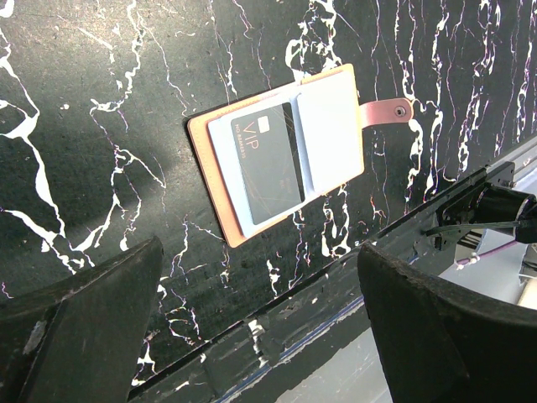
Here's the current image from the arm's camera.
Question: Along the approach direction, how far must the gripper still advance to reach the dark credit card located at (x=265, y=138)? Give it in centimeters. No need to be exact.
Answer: Roughly 11 centimeters ahead of the tips.

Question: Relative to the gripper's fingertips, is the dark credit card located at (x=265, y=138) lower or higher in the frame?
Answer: In the frame, the dark credit card located at (x=265, y=138) appears higher than the gripper's fingertips.

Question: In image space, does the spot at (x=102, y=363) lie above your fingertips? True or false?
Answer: False.

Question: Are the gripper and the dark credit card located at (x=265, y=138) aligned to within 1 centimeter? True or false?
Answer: False

